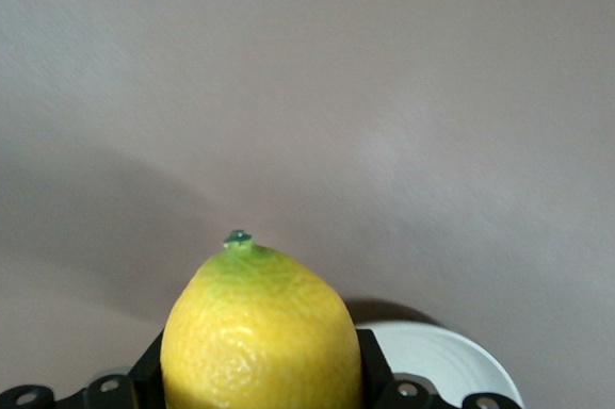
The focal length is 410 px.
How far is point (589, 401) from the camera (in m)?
0.300
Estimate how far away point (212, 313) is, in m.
0.111
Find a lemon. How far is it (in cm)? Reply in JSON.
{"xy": [260, 358], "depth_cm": 10.5}
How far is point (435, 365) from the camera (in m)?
0.254
